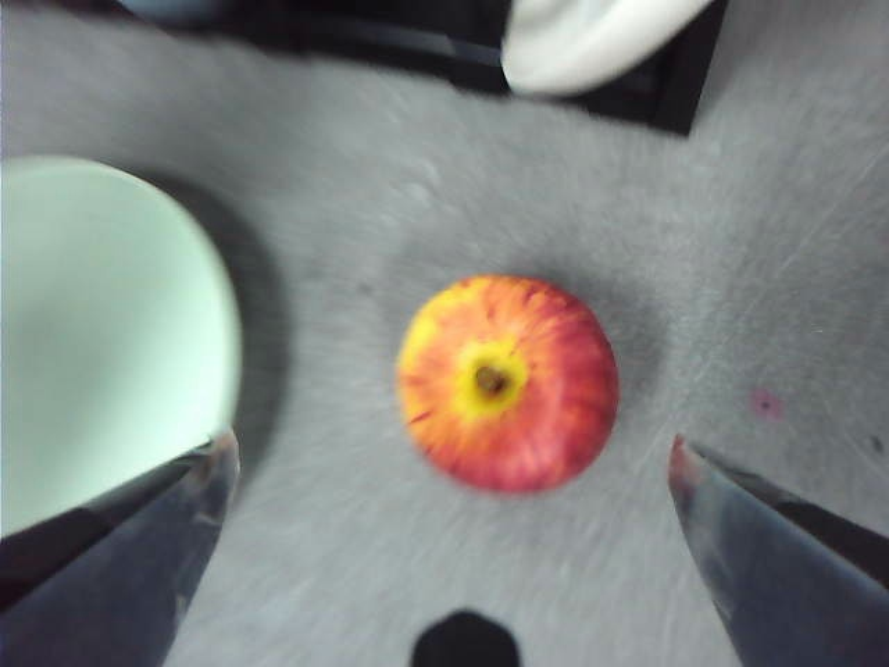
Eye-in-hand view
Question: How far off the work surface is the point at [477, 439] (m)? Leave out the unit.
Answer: 0.060

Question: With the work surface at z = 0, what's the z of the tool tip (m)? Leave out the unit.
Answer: 0.106

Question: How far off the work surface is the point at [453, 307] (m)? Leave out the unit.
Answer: 0.062

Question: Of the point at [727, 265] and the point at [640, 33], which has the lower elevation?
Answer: point at [727, 265]

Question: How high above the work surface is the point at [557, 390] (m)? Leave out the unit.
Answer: 0.063

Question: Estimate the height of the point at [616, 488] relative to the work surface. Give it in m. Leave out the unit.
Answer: 0.000

